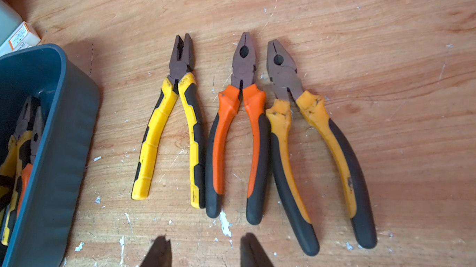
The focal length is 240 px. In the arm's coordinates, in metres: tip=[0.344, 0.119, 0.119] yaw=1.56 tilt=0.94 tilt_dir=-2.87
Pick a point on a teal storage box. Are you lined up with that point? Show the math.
Teal storage box: at (58, 163)
Where the gripper would land if lowered vertically: (253, 239)
Offset right in the picture ≈ -0.176 m
Offset up in the picture ≈ 0.059 m
Picture right, in the arm's axes = (cos(yaw), sin(yaw)) = (cos(1.56), sin(1.56)) = (0.011, 1.000)
Picture up, in the arm's axes = (-sin(yaw), cos(yaw)) = (-1.000, 0.011)
Move = offset right × picture right + offset up × picture up = -0.176 × (0.011, 1.000) + 0.059 × (-1.000, 0.011) = (-0.061, -0.175) m
New position = tip + move = (0.344, 0.119) + (-0.061, -0.175) = (0.283, -0.056) m
Distance to move = √((-0.061)² + (-0.175)²) = 0.185 m
Lined up (within 0.02 m)? 0.185 ≥ 0.02, so no
